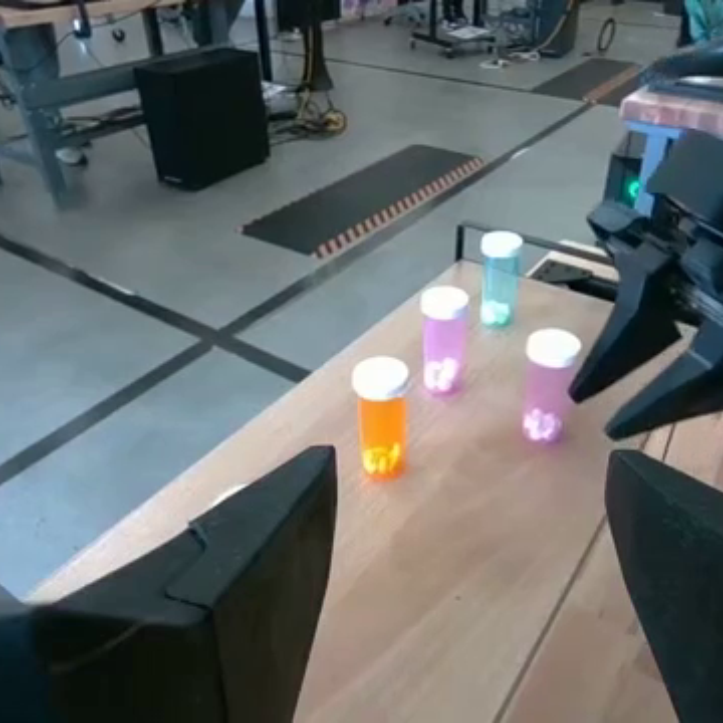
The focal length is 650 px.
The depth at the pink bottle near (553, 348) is 32 centimetres.
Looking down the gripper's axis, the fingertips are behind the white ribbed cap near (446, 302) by 26 centimetres.
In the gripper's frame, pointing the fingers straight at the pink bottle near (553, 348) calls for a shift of 5 centimetres to the right and 5 centimetres down.
